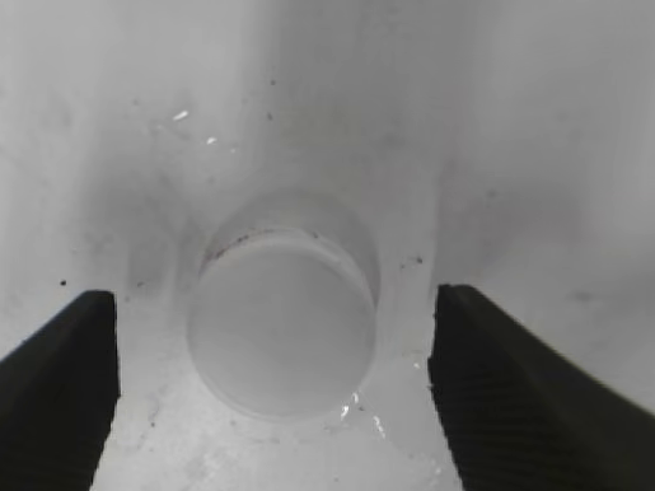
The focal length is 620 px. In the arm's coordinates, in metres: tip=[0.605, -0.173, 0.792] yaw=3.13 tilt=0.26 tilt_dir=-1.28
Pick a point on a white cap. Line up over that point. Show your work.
White cap: pixel (280, 323)
Spot straight below the gripper: (280, 310)
Gap right in the picture ≈ 0.000 m
Gap up in the picture ≈ -0.003 m
Picture right, in the arm's axes = (cos(yaw), sin(yaw)) = (cos(3.13), sin(3.13)) = (-1.000, 0.012)
Picture up, in the arm's axes = (-sin(yaw), cos(yaw)) = (-0.012, -1.000)
Move = gap right × picture right + gap up × picture up = 0.000 × (-1.000, 0.012) + (-0.003) × (-0.012, -1.000) = (0.000, 0.003) m
Goal = tip + move = (0.605, -0.173) + (0.000, 0.003) = (0.605, -0.170) m
Length of the move = √(0.000² + 0.003²) = 0.003 m
Already lined up (within 0.02 m)? 0.003 < 0.02, so yes
